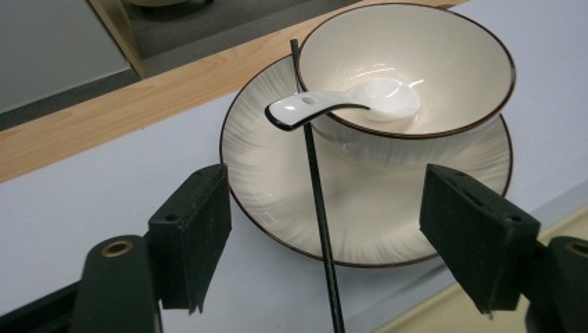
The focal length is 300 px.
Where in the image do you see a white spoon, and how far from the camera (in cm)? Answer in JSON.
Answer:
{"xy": [333, 103], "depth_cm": 14.4}

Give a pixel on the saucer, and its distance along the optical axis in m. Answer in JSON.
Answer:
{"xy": [278, 188], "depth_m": 0.201}

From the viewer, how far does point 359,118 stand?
0.18 metres

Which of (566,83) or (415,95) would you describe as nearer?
(415,95)

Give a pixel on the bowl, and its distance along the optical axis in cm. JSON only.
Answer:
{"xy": [443, 63], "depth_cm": 19.4}

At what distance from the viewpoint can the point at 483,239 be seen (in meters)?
0.07

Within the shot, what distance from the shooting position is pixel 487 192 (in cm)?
7.8

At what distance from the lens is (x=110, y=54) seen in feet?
3.75

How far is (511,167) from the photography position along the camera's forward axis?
0.17 m

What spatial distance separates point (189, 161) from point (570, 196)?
25.9 centimetres

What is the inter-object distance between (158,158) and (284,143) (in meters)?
0.10

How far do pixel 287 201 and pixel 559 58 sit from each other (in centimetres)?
26.5

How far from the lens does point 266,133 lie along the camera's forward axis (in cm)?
22.7

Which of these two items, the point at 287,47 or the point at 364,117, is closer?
the point at 364,117

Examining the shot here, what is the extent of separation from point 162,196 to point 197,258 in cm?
15.9

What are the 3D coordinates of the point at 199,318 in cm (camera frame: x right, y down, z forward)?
(-5.4, 8.6, 16.9)

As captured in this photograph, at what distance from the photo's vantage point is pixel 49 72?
1081mm

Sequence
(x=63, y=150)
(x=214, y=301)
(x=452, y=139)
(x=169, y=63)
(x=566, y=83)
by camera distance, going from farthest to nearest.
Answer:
(x=169, y=63), (x=63, y=150), (x=566, y=83), (x=214, y=301), (x=452, y=139)

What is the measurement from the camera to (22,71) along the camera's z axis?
103.8 centimetres

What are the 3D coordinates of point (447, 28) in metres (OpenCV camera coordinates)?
(0.096, -0.087, 0.188)
